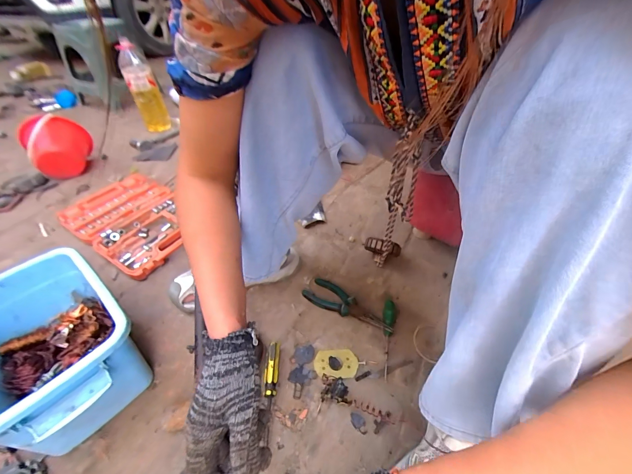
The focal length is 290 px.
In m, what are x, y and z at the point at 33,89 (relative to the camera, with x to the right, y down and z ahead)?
(-1.635, -0.856, 1.684)

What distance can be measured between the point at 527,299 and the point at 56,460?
0.622m

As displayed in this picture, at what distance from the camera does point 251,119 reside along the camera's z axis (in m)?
0.303

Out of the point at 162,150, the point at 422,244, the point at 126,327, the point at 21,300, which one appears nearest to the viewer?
the point at 126,327

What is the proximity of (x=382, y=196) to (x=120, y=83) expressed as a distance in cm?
133.7

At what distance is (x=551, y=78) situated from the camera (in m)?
0.136

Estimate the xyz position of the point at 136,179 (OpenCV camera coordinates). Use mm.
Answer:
(-579, -186, 939)

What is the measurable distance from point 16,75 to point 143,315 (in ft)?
7.386

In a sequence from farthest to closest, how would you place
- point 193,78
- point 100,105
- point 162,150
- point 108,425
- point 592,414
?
1. point 100,105
2. point 162,150
3. point 108,425
4. point 193,78
5. point 592,414

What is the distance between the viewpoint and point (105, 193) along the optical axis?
877mm

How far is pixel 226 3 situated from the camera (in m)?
0.218

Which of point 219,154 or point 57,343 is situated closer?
point 219,154

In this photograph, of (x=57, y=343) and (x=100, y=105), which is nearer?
(x=57, y=343)

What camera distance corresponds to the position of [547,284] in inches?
6.85

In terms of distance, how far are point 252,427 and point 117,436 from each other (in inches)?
12.55

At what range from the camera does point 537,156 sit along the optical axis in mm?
151

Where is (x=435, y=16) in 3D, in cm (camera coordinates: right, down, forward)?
(6.5, -11.9, 15.7)

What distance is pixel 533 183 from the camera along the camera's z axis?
15.6 cm

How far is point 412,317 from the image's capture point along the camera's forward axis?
1.845ft

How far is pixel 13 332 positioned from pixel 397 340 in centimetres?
65.3

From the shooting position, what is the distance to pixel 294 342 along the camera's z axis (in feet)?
1.769

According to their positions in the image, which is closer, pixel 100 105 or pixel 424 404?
pixel 424 404

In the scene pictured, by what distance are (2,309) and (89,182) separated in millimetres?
621
